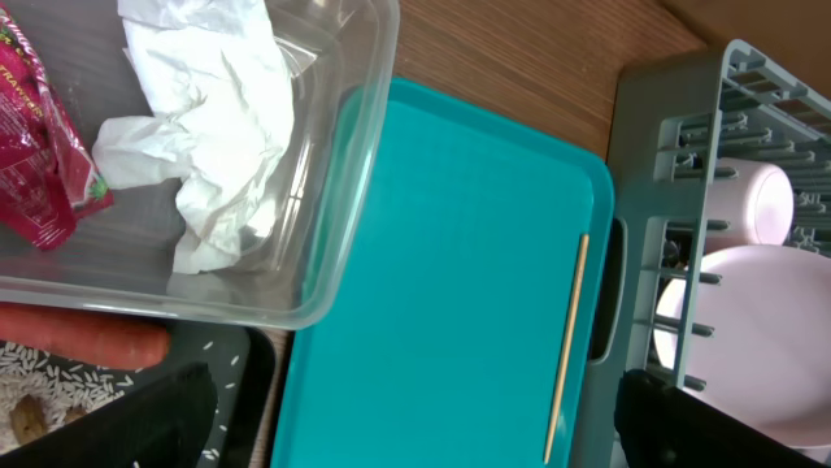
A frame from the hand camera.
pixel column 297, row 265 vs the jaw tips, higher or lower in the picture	higher
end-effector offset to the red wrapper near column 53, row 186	left by 186 mm, then up by 0 mm, then forward by 132 mm
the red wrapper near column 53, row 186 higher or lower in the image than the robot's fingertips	higher
